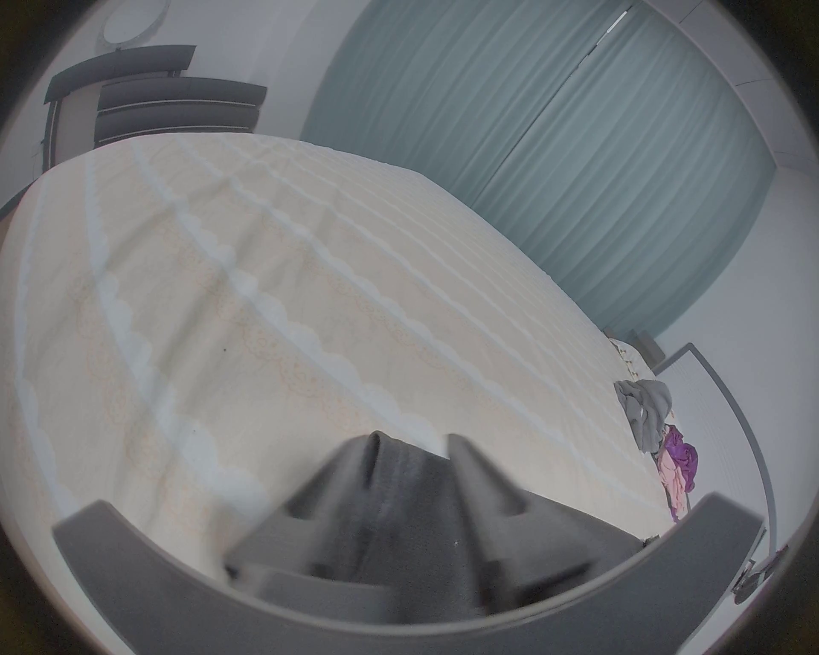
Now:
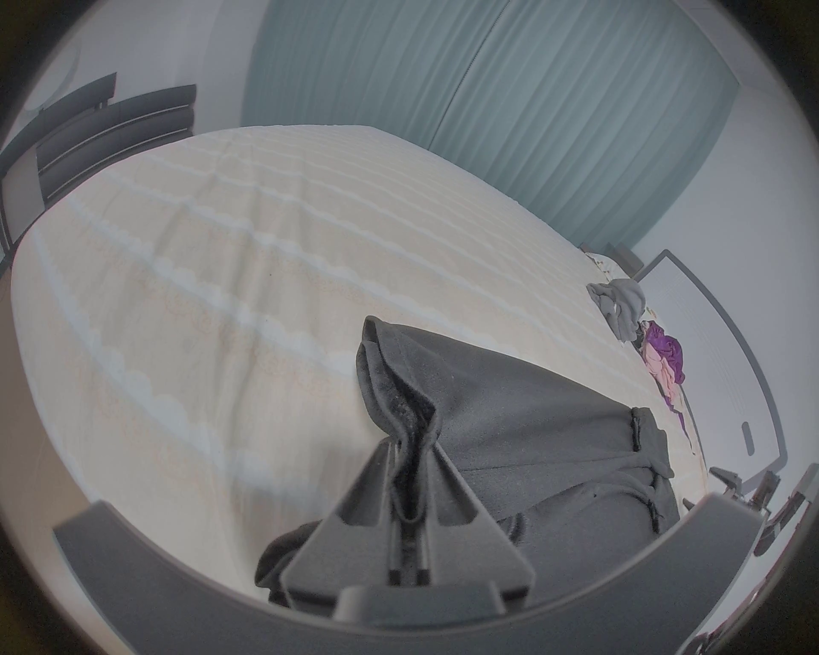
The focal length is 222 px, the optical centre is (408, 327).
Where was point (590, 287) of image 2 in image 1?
[618, 385]
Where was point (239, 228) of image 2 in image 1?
[217, 259]
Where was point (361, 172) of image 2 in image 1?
[399, 218]
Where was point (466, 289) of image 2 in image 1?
[501, 404]
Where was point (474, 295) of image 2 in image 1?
[509, 413]
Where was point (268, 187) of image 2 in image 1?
[282, 210]
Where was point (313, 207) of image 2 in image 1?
[328, 249]
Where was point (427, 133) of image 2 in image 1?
[473, 191]
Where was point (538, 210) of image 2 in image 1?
[569, 287]
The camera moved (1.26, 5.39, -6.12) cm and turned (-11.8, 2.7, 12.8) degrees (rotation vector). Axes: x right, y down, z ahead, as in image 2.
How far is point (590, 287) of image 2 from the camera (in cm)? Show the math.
Same point in image 1: (618, 385)
Lens distortion: too large to triangulate
Depth ≈ 54.2 cm
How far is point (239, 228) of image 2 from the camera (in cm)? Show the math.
Same point in image 1: (217, 259)
Lens distortion: too large to triangulate
Depth ≈ 16.3 cm
